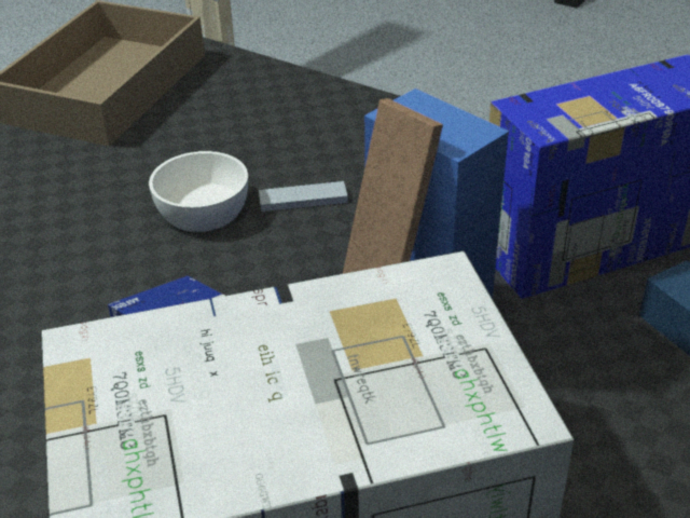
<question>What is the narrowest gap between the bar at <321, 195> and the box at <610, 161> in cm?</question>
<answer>11.6 cm</answer>
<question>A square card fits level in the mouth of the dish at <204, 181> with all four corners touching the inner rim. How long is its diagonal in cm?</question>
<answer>7.1 cm</answer>
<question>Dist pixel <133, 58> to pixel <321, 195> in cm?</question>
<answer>30.9 cm</answer>
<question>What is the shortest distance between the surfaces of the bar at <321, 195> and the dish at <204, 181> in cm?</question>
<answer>1.1 cm</answer>
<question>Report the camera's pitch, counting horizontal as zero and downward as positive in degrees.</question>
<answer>39 deg</answer>
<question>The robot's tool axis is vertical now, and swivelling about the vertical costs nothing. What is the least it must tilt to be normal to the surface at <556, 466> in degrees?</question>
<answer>90 deg</answer>
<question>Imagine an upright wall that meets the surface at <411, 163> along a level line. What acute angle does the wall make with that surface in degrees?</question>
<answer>17 deg</answer>
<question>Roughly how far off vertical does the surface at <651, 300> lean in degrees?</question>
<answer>0 deg</answer>
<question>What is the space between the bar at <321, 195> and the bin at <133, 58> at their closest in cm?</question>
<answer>15.8 cm</answer>
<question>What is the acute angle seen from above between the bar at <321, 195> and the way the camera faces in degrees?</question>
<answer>82 deg</answer>
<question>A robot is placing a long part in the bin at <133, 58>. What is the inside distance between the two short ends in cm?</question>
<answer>17.0 cm</answer>
